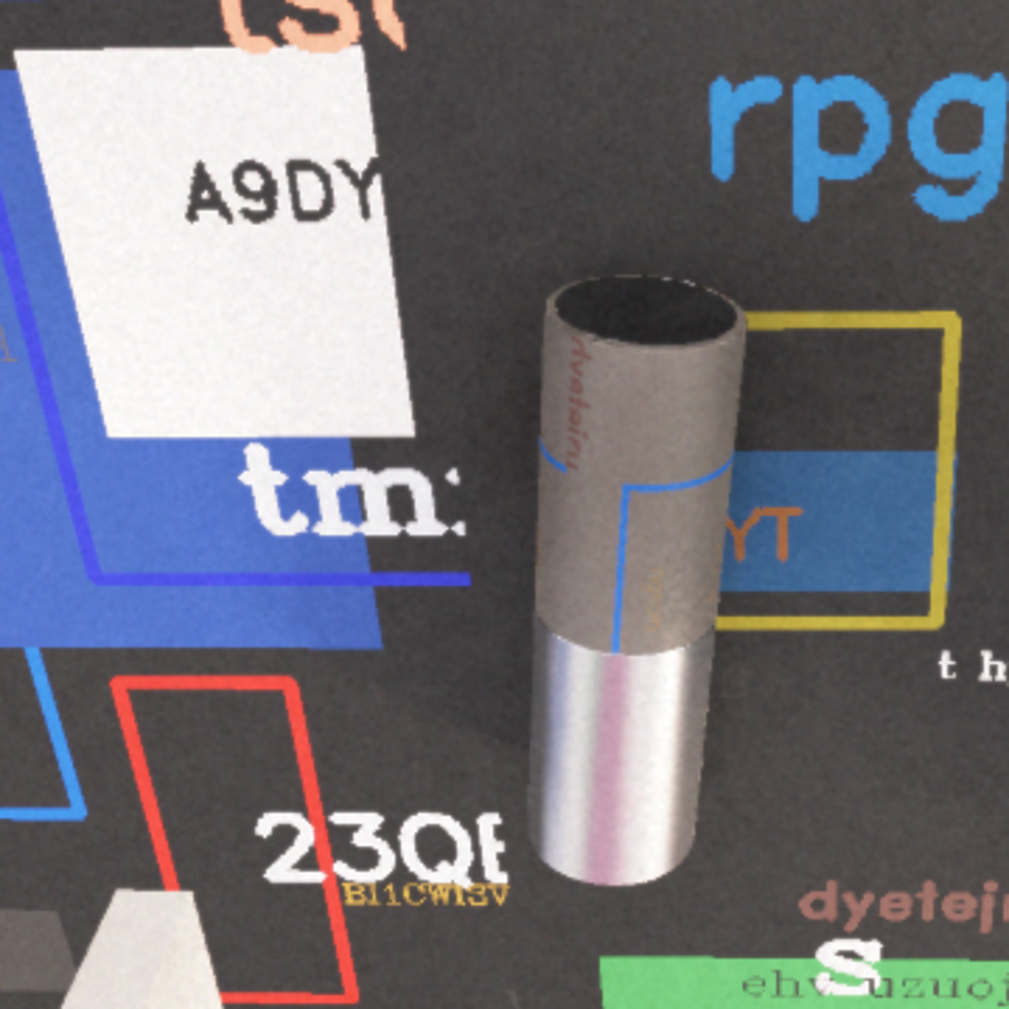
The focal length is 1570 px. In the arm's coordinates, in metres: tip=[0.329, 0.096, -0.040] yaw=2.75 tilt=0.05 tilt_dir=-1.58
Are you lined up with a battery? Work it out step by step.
Battery: pixel (629, 567)
Going straight down, the gripper lands at: (671, 593)
Offset right in the image ≈ -0.005 m
Offset up in the image ≈ 0.004 m
Image right, in the arm's axes = (cos(yaw), sin(yaw)) = (cos(2.75), sin(2.75)) = (-0.924, 0.382)
Image up, in the arm's axes = (-sin(yaw), cos(yaw)) = (-0.382, -0.924)
Move = offset right × image right + offset up × image up = -0.005 × (-0.924, 0.382) + 0.004 × (-0.382, -0.924) = (0.003, -0.006) m
Goal = tip + move = (0.329, 0.096) + (0.003, -0.006) = (0.332, 0.090) m
Distance to move = √(0.003² + (-0.006)²) = 0.007 m
Lined up (within 0.02 m)? 0.007 < 0.02, so yes
